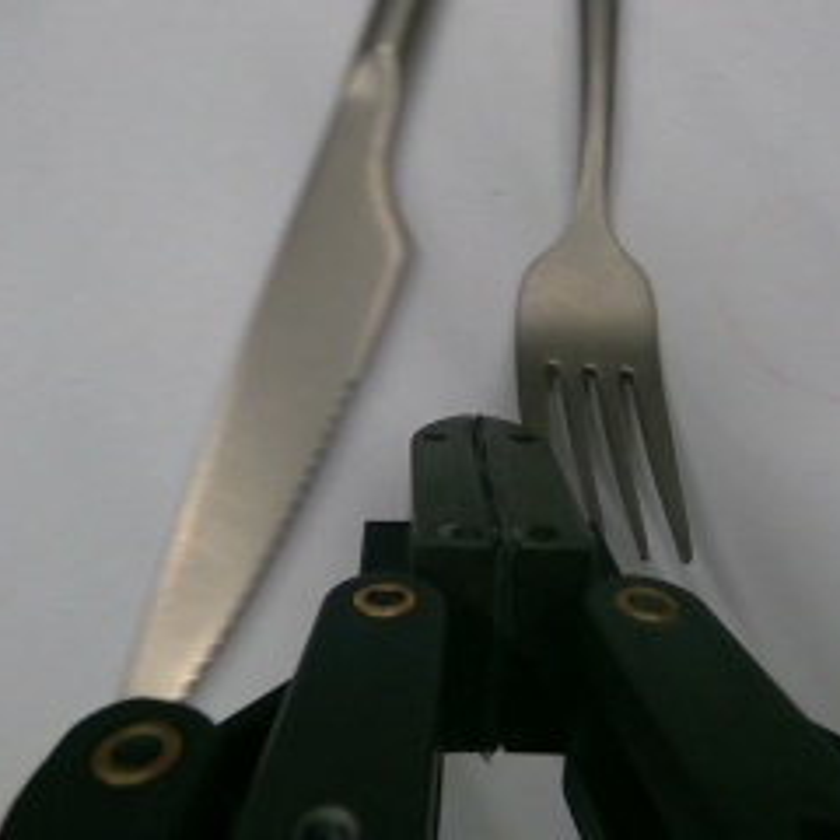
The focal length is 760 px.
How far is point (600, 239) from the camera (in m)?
0.130
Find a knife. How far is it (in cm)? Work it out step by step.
Position in the image: (309, 341)
Edge pixels: (248, 337), (358, 380)
Apparent size = sqrt((358 - 248)^2 + (380 - 337)^2) = 118 px
Actual size: about 2.0 cm
Distance = focal length * actual size / apparent size = 760 * 2.0 / 118 = 12.9 cm
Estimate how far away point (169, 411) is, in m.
0.126
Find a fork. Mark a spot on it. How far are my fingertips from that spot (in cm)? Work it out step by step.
Where the fingertips would meet: pixel (454, 464), depth: about 11.2 cm
Fork: pixel (589, 365), depth: about 12.4 cm
Ahead = object depth - fingertip depth = 12.4 - 11.2 = 1.2 cm
Right of the fingertips: about 2.3 cm
Down from the fingertips: about -1.5 cm
Straight-line distance = sqrt(ahead^2 + right^2 + down^2) = sqrt(1.2^2 + 2.3^2 + (-1.5)^2) = 3.0 cm
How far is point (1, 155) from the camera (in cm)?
14.3
